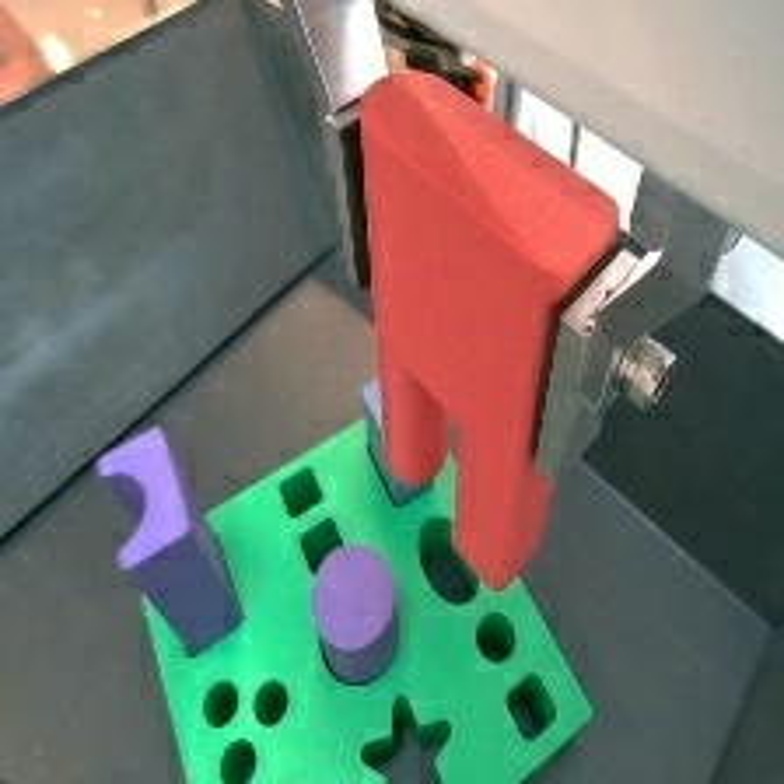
**Question:** Shifting the tall purple notched block at (173, 554) which way, left or right in the camera view, would widen the horizontal gap between it and the purple cylinder at (351, 603)?
**Answer:** left

**Question:** Turning the photo upside down by flipping it top to bottom, on which side would the tall purple notched block at (173, 554) appear, left or right?
**Answer:** left

